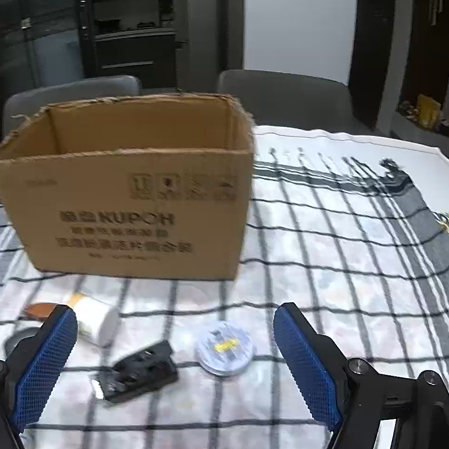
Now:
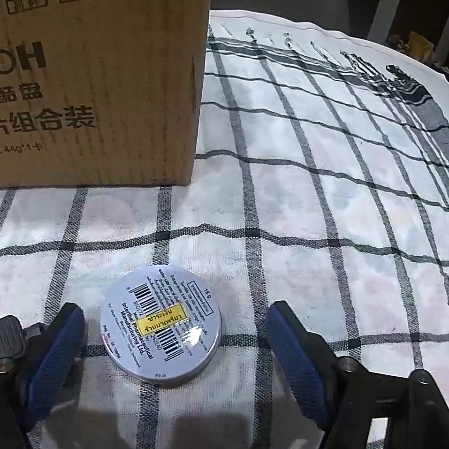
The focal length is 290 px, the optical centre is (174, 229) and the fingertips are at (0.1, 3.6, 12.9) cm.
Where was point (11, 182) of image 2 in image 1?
[129, 274]
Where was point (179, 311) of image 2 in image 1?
[235, 342]
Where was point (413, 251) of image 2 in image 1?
[372, 310]
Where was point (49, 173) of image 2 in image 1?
[158, 272]
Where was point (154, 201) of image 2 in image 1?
[217, 289]
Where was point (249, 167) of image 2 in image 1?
[269, 268]
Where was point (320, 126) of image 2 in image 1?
[316, 234]
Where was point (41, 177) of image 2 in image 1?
[152, 273]
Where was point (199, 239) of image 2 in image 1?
[242, 309]
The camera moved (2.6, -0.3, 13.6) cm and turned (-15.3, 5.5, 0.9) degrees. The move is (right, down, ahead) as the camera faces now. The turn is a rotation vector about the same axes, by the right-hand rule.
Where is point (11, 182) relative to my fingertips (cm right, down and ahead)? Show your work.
In image 1: (129, 274)
Lens distortion: too large to triangulate
Depth ≈ 15.7 cm
Right of the camera ≈ -10.0 cm
Down from the camera ≈ -2.9 cm
From the fingertips = (right, down, depth) - fingertips = (-10.0, -2.9, 15.7) - (0.1, 3.6, 12.9) = (-10.1, -6.5, 2.8) cm
Is that point where the fingertips would close? no
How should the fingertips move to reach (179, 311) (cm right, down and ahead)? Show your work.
In image 1: (235, 342)
Lens distortion: too large to triangulate
Depth ≈ 11.1 cm
Right of the camera = (x - centre x) · depth / focal length = (179 - 174) · 11.1 / 290 = 0.2 cm
Down from the camera = (y - centre y) · depth / focal length = (311 - 229) · 11.1 / 290 = 3.1 cm
From the fingertips = (right, down, depth) - fingertips = (0.2, 3.1, 11.1) - (0.1, 3.6, 12.9) = (0.1, -0.5, -1.8) cm
Is that point where the fingertips would close? yes
